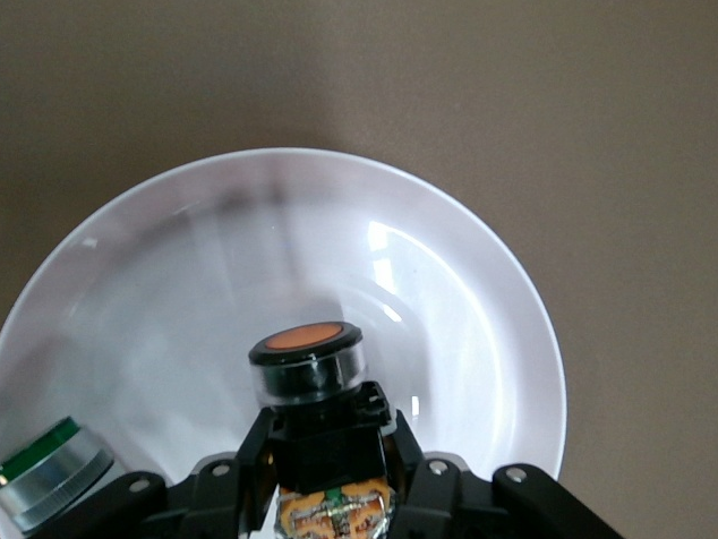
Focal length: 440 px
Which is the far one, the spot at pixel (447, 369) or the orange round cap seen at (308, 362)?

The spot at pixel (447, 369)

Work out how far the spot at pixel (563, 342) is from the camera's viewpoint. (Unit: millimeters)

About 168 millimeters

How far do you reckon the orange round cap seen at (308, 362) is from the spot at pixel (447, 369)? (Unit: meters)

About 0.060 meters

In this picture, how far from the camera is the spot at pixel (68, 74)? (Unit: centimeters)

About 13.6 centimeters

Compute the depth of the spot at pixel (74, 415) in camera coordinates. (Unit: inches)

About 5.5 inches

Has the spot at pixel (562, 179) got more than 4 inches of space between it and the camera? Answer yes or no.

Yes

